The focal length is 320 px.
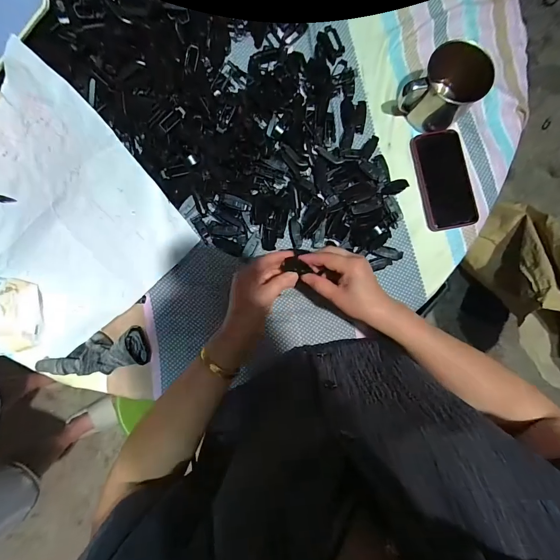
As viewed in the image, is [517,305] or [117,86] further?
[517,305]

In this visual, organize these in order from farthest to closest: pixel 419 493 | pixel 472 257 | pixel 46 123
1. pixel 472 257
2. pixel 46 123
3. pixel 419 493

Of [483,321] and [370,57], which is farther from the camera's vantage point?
[483,321]

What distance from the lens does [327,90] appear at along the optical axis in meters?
0.516

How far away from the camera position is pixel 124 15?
0.464 m

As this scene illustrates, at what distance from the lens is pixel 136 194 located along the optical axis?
46.8 centimetres

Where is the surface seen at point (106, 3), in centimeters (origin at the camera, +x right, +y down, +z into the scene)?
(-25.1, -39.8, 45.9)

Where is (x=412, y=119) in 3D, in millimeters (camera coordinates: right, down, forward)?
(220, -266, 527)

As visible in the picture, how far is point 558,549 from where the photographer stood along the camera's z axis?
0.172 m

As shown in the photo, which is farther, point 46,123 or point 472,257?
point 472,257

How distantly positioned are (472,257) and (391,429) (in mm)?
1152

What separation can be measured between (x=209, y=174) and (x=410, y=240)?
13.29 inches

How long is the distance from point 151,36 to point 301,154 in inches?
10.83

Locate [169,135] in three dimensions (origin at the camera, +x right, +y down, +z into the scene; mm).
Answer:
(-163, -214, 471)

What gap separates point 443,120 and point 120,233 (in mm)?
534

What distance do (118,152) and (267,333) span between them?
34.8 cm

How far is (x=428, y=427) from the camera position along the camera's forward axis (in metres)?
0.249

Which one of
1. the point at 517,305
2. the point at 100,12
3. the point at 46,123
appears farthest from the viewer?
the point at 517,305

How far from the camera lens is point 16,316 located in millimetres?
470

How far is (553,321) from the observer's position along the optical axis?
34.80 inches

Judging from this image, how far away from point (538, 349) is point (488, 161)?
654mm

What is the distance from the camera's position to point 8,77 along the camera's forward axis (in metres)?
0.507

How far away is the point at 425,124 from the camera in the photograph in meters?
0.521
